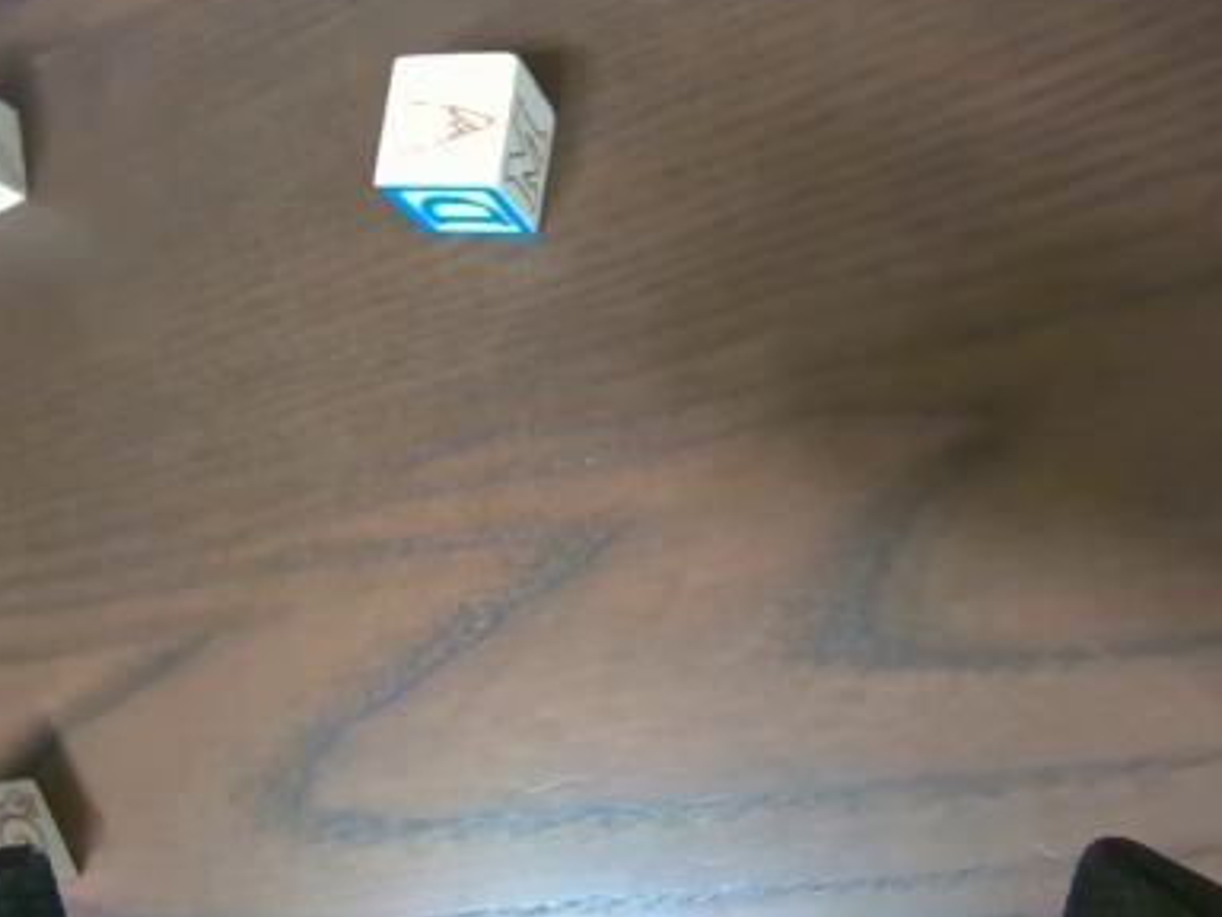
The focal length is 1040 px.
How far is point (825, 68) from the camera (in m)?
0.228
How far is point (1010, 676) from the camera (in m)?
0.205
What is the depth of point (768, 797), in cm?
21.8
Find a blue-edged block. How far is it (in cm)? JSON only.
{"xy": [456, 211], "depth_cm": 23.7}
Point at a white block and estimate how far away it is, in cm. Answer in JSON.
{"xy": [466, 151], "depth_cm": 22.3}
